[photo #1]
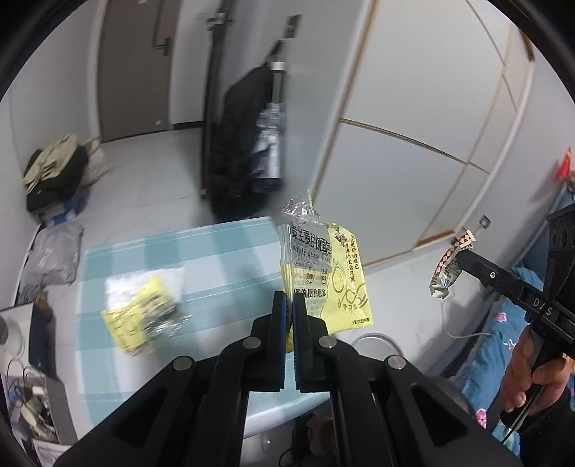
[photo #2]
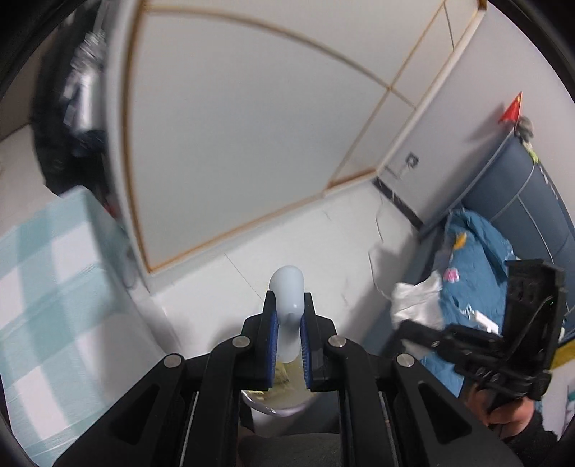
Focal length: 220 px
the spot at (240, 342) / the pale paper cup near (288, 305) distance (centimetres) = 3.4
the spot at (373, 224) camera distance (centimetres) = 124.3
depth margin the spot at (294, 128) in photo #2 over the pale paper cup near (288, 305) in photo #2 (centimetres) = 37.4
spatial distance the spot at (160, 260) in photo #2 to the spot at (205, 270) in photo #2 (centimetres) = 21.1
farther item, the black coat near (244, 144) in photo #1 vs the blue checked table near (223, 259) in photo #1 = black coat
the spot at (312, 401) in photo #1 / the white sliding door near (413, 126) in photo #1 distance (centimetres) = 62.4
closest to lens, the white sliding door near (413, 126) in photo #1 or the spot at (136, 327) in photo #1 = spot at (136, 327) in photo #1
